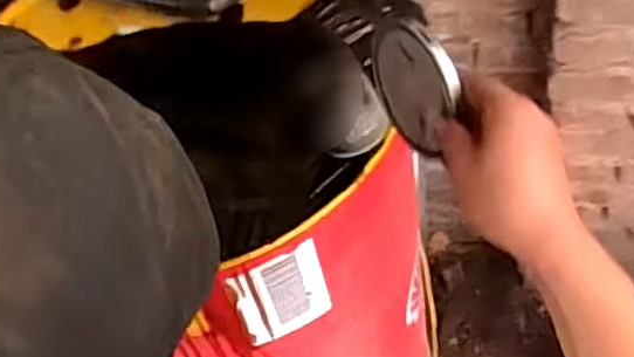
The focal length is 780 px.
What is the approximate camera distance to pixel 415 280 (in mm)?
1173

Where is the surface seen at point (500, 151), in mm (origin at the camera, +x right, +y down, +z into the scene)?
(101, -15, 422)

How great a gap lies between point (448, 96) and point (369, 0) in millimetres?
483

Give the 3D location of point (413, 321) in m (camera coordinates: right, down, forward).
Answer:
(0.150, 0.222, 1.205)

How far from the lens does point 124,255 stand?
26.2cm

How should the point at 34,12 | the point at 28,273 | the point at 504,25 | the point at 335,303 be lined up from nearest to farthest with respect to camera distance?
the point at 28,273
the point at 335,303
the point at 34,12
the point at 504,25

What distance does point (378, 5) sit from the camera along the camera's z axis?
0.926 m

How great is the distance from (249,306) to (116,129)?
1.952 ft

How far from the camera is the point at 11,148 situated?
23.0 centimetres

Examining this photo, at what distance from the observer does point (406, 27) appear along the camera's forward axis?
1.611ft

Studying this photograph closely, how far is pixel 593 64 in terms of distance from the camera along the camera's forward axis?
1.055 metres

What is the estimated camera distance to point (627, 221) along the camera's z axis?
1.323 metres

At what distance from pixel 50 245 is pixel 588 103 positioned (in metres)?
1.007

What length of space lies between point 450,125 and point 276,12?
0.619 m

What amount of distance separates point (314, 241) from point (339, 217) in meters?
0.038

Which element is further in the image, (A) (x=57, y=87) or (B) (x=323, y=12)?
(B) (x=323, y=12)

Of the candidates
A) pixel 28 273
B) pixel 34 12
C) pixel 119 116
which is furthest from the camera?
pixel 34 12

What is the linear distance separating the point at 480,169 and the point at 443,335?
120.9 centimetres

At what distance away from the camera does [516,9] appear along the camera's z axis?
3.856ft

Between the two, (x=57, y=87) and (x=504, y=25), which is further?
(x=504, y=25)

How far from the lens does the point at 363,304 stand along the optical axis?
3.200 ft

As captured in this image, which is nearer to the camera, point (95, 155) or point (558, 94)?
point (95, 155)

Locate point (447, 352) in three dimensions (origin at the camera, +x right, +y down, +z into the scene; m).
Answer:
(0.267, 0.357, 1.582)
